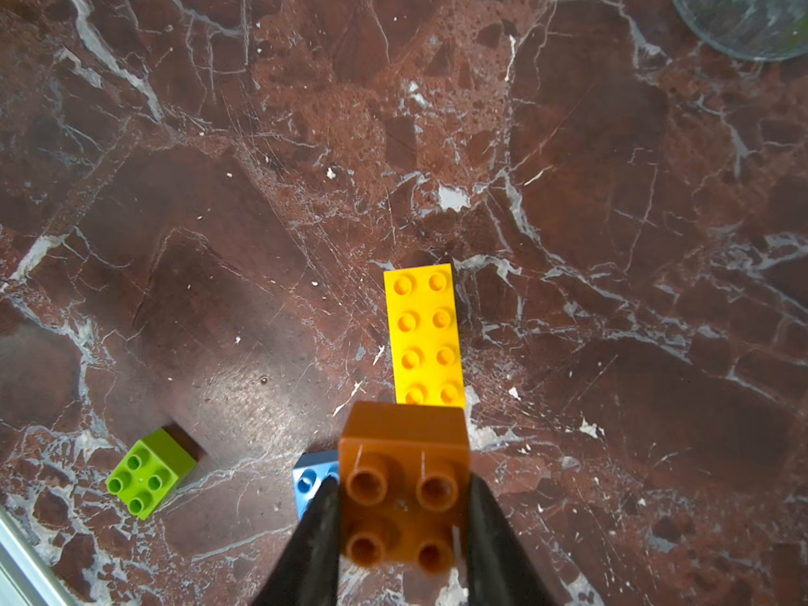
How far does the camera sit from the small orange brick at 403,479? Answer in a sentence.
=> From the viewpoint of this photo, the small orange brick at 403,479 is 8.7 centimetres away.
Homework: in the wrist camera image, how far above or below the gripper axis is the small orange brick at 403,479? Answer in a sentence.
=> Viewed through the wrist-mounted camera, the small orange brick at 403,479 is displaced vertically from the gripper's boresight by 1.0 centimetres up.
